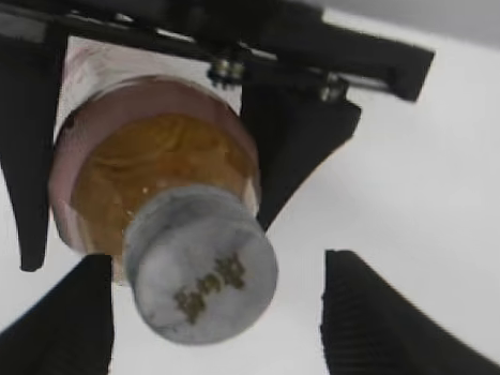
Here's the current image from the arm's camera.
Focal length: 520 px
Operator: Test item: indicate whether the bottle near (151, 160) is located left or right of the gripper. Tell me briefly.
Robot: The bottle near (151, 160)? left.
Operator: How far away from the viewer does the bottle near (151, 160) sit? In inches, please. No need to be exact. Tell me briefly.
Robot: 5 inches or so.
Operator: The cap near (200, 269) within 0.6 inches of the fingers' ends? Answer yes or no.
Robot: no
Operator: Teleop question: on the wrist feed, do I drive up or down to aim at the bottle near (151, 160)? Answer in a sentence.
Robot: It has to go up to point at the bottle near (151, 160).
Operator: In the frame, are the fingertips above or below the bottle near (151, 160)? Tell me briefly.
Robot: The fingertips appear below the bottle near (151, 160) in the frame.
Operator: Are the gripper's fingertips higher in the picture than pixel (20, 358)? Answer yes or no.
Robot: Yes.
